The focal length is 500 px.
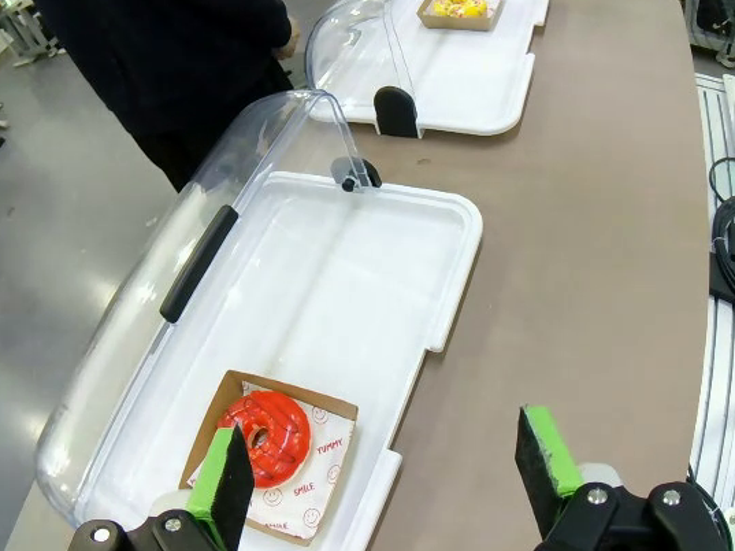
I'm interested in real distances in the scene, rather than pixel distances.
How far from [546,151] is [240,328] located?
0.419 meters

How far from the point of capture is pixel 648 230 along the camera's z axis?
0.483 metres

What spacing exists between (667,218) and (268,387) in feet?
1.520

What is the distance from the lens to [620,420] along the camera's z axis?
1.282 ft

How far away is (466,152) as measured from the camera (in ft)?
1.961

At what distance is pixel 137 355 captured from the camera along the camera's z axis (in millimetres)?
329

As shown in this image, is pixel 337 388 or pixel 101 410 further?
pixel 337 388

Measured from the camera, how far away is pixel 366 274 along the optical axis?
52.7 centimetres

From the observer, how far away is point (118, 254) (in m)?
2.024

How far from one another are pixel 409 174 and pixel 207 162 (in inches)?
10.19

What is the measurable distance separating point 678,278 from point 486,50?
454mm

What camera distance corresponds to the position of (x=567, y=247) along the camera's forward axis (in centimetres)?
49.6

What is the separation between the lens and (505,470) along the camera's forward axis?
394mm

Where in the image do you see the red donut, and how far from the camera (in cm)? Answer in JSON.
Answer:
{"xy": [264, 437], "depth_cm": 41.8}

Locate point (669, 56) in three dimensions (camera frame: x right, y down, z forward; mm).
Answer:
(477, -346, 627)

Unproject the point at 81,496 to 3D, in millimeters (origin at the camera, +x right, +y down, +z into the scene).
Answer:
(-197, 152, 277)

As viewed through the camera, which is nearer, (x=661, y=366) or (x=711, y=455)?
(x=661, y=366)

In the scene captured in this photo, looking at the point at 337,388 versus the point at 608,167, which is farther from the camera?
the point at 608,167
